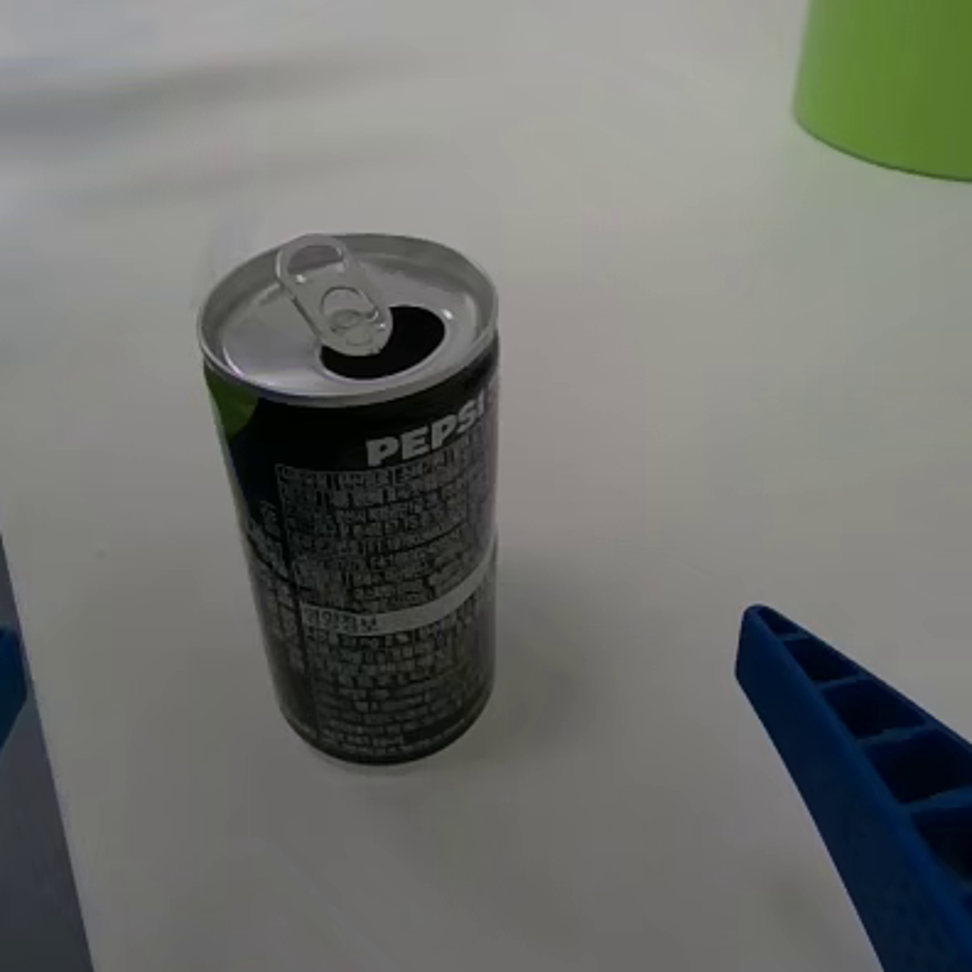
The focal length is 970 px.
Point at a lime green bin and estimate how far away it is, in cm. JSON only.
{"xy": [889, 25], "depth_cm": 40.0}
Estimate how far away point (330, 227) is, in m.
0.409
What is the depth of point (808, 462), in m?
0.275
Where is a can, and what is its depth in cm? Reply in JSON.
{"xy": [354, 418], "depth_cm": 14.7}
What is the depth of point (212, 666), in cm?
23.1
